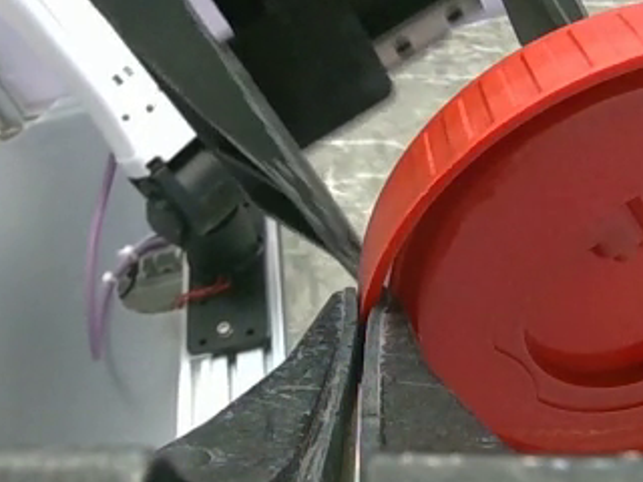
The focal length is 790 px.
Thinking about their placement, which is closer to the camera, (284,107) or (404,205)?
(404,205)

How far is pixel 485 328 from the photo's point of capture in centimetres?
15.2

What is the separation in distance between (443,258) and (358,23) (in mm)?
114

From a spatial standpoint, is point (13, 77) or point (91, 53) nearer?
point (91, 53)

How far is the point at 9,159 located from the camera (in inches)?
34.93

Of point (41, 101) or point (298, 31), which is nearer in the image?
point (298, 31)

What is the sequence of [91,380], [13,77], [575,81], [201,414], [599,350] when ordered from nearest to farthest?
[575,81], [599,350], [201,414], [91,380], [13,77]

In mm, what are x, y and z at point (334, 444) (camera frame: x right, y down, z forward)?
(1, 21, 83)

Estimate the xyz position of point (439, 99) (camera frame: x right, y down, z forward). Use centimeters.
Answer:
(12.0, -14.4, 79.0)

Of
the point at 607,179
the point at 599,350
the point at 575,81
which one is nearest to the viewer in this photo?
the point at 575,81

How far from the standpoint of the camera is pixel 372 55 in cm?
24.0

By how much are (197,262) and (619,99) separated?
58.1 cm

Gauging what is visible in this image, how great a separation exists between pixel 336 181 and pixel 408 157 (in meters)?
0.622

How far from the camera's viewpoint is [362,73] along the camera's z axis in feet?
0.797

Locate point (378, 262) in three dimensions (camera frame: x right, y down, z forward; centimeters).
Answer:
(1.0, 0.3, 12.9)

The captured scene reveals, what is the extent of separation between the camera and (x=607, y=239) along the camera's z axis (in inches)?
5.71

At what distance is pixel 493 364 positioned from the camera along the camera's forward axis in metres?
0.158

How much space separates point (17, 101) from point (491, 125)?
0.888 metres

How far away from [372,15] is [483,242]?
0.397 ft

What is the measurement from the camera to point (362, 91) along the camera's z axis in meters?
0.247

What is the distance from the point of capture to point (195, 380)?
2.138 ft

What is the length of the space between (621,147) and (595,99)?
1.2cm

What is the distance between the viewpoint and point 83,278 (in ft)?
2.465
